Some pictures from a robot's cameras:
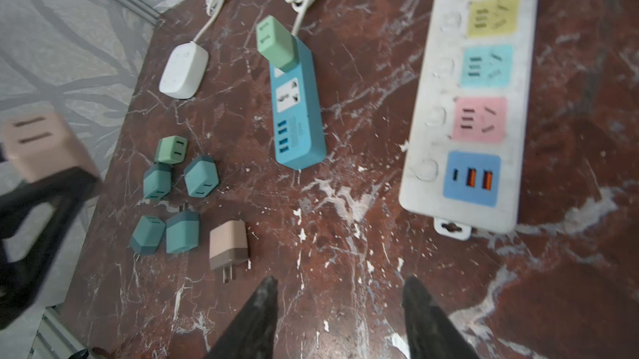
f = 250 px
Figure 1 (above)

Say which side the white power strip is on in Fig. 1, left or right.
Right.
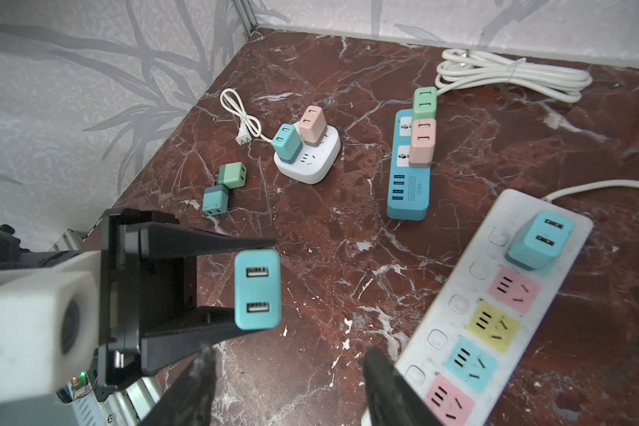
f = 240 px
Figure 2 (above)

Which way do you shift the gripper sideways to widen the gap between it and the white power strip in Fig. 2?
Left.
